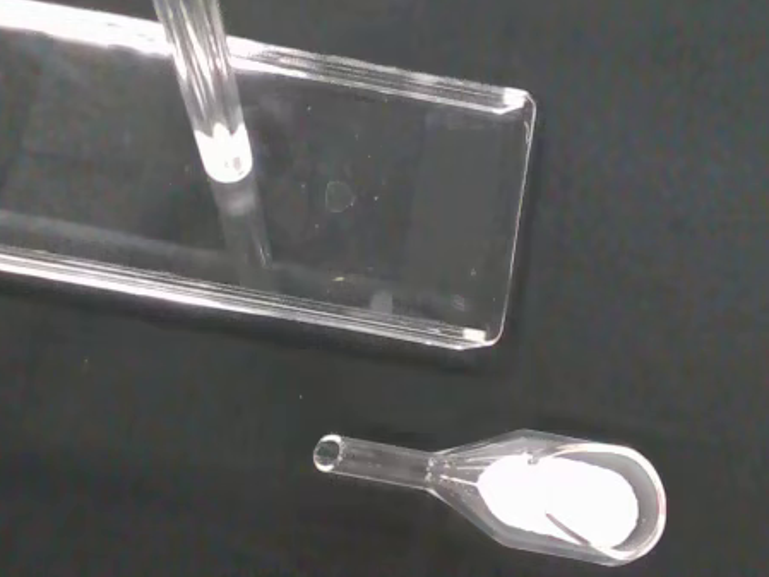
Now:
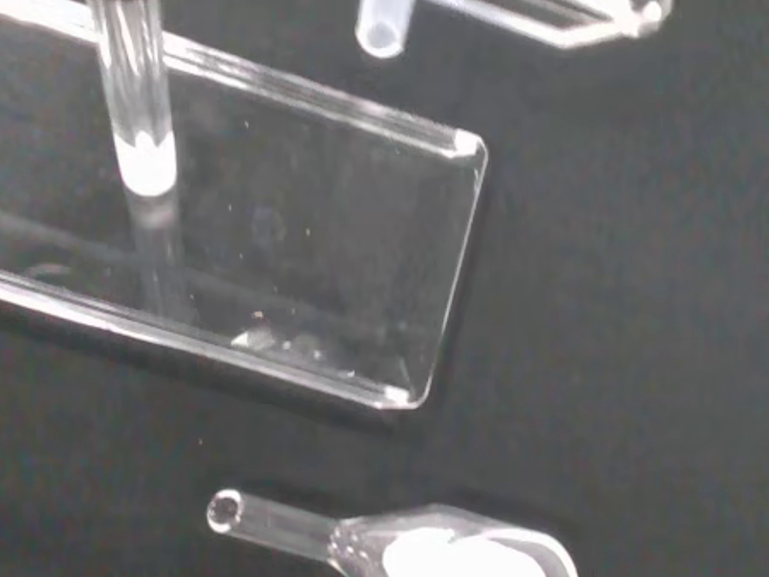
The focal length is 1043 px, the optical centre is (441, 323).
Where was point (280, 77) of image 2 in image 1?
[335, 62]
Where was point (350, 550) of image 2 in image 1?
[445, 478]
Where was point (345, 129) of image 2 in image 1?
[399, 101]
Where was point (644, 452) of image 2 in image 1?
[717, 365]
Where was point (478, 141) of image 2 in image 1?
[525, 95]
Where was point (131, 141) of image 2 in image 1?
[208, 132]
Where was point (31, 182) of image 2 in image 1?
[126, 184]
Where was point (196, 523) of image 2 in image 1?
[304, 467]
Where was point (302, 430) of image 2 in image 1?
[390, 377]
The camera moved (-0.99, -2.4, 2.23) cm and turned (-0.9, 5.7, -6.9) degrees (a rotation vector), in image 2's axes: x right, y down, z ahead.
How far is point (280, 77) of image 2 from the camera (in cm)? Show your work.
Same point in image 1: (335, 62)
Lens distortion: small
With the camera's turn undone = (335, 62) rotated by (0.9, -5.7, 6.9) degrees = (262, 23)
Parallax in y = 23 − 77 = -54 px
Pixels from centre = 23 − 323 = -300 px
Depth = (focal length × move down − pixels from centre × move ahead) / parallax = (1043 × (-2.4) − (-300) × 2.23) / (-54) = (-2503.2 − (-669)) / (-54) = -1834.2 / (-54) = 34.0 cm
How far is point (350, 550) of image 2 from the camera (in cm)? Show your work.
Same point in image 1: (445, 478)
Lens distortion: small
With the camera's turn undone = (445, 478) rotated by (0.9, -5.7, 6.9) degrees = (324, 455)
Parallax in y = 455 − 550 = -95 px
Pixels from centre = 455 − 323 = 132 px
Depth = (focal length × move down − pixels from centre × move ahead) / parallax = (1043 × (-2.4) − 132 × 2.23) / (-95) = (-2503.2 − 294.36) / (-95) = -2797.56 / (-95) = 29.4 cm
